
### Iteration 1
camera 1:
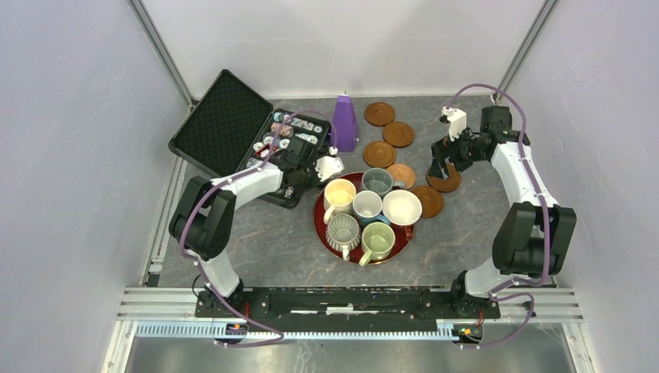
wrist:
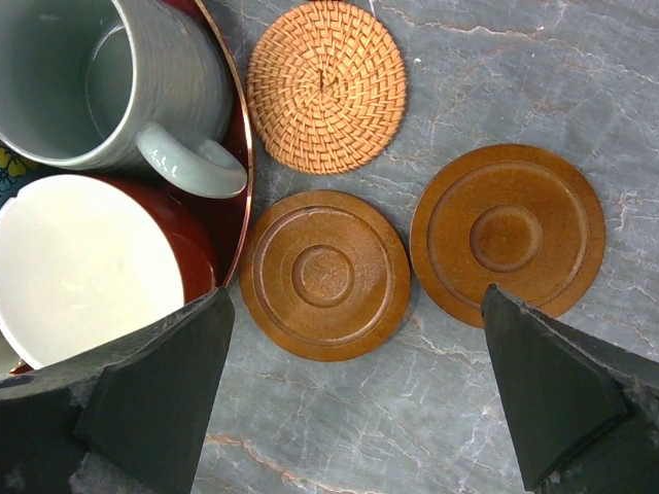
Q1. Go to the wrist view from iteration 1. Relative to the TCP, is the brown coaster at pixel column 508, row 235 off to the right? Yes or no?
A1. yes


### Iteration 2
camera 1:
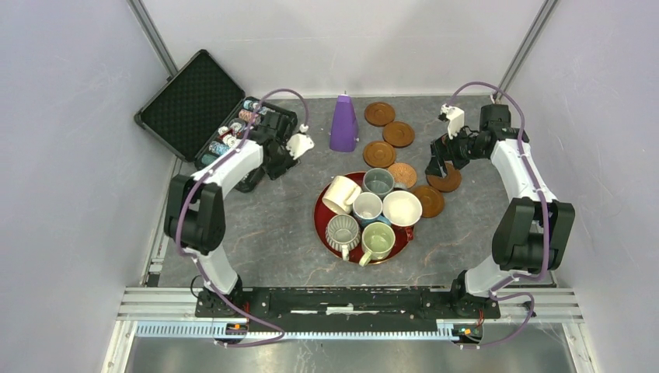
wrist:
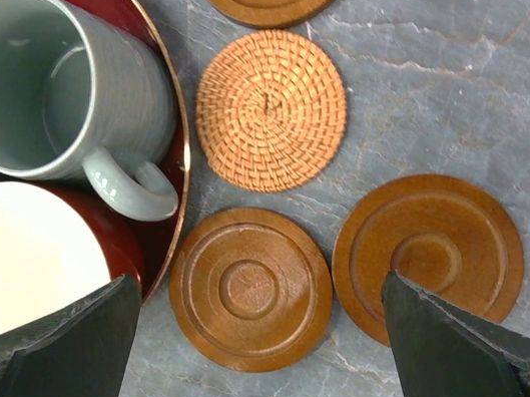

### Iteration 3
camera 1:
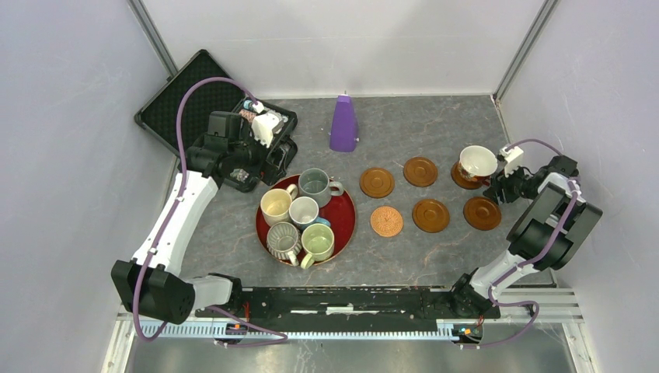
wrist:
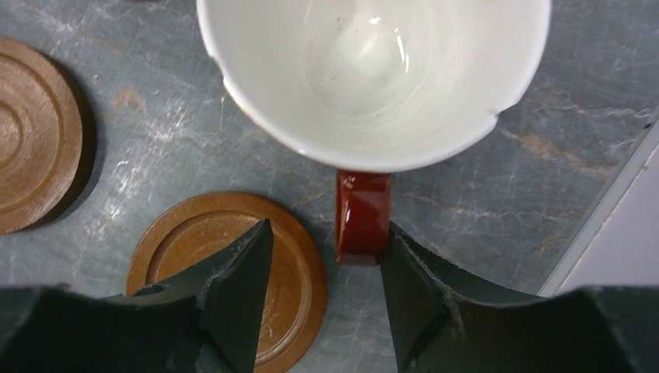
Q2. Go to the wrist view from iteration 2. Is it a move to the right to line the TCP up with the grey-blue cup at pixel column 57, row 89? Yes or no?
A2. no

